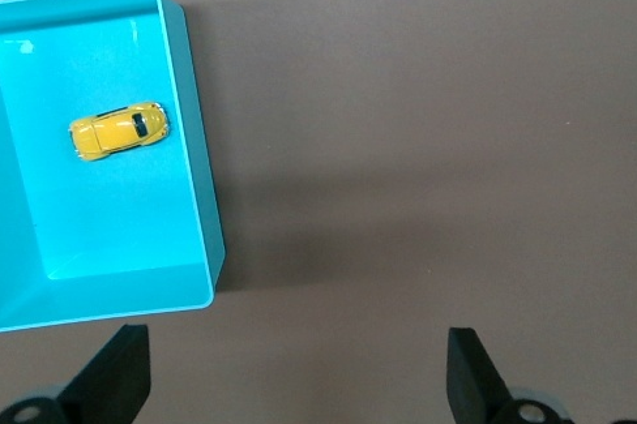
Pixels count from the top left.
Would moving the bin at x=205, y=205 left or right bring it to the horizontal centre of the image? Answer: right
Compared to the car, is the bin at x=205, y=205 down or up on screen? Answer: down
Does the car measure narrower than 1 inch? Return a boolean. Answer: false
